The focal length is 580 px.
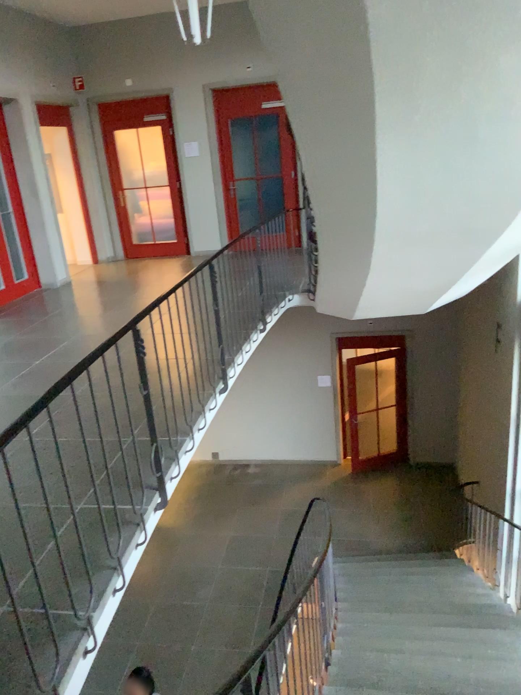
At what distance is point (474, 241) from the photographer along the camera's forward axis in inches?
142

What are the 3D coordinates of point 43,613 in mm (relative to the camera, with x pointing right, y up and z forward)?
(-824, -1044, 2201)

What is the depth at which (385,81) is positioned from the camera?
2008mm

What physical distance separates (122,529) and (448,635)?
10.3ft

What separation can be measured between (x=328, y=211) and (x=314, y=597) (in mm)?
2150

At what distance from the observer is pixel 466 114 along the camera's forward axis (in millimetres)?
2186

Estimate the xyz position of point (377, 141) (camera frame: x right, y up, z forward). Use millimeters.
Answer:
(490, 825, 2395)

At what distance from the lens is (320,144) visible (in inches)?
101

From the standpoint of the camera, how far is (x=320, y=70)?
205 cm

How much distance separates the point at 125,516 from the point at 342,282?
8.92 ft

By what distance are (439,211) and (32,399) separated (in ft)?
10.2

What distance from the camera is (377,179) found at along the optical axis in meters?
2.74

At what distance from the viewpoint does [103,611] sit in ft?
7.47

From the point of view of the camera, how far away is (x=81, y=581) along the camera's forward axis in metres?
2.37

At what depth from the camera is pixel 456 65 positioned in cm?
191

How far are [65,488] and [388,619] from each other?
3.87 metres

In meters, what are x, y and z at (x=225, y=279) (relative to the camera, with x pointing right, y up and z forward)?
(-0.26, 0.46, 4.36)
